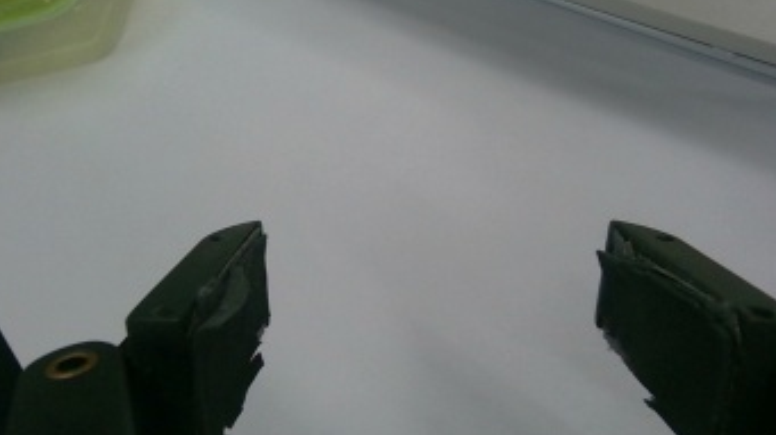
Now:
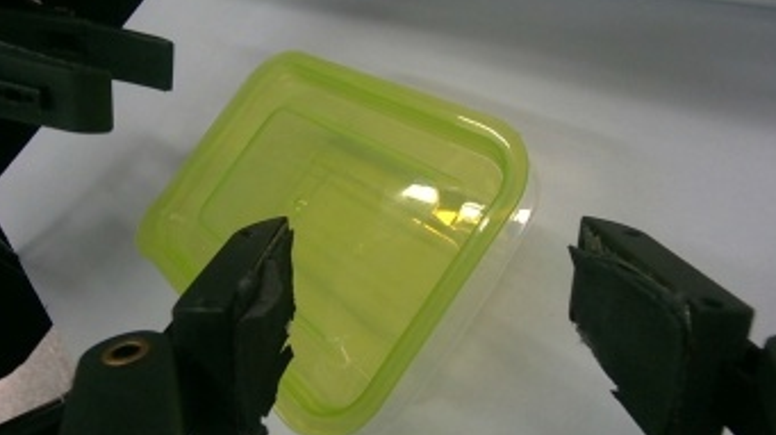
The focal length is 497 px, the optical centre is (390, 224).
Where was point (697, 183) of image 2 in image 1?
[553, 144]
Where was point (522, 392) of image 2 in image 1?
[401, 290]
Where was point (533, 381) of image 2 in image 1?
[411, 282]
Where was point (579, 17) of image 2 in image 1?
[487, 9]
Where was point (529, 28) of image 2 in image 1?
[447, 11]
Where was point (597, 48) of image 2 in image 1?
[497, 36]
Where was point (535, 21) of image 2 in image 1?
[453, 6]
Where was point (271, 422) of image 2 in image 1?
hidden
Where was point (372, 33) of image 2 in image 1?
out of view
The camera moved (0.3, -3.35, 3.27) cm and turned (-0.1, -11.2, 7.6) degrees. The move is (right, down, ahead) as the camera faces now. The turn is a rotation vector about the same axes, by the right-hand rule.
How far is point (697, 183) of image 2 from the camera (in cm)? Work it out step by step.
Match in image 1: (553, 144)
Lens distortion: small
With the camera's turn undone = (553, 144) rotated by (0.1, 11.2, -7.6) degrees = (656, 107)
Parallax in y = 107 - 183 = -76 px
Pixels from centre = 107 - 224 = -117 px
Depth = (focal length * move down - pixels from centre * move ahead) / parallax = (497 * (-3.35) - (-117) * 3.27) / (-76) = (-1664.95 - (-382.59)) / (-76) = -1282.36 / (-76) = 16.9 cm
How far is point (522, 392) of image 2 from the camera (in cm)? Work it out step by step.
Match in image 1: (401, 290)
Lens distortion: small
With the camera's turn undone = (401, 290) rotated by (0.1, 11.2, -7.6) degrees = (509, 282)
Parallax in y = 282 - 392 = -110 px
Pixels from centre = 282 - 224 = 58 px
Depth = (focal length * move down - pixels from centre * move ahead) / parallax = (497 * (-3.35) - 58 * 3.27) / (-110) = (-1664.95 - 189.66) / (-110) = -1854.61 / (-110) = 16.9 cm
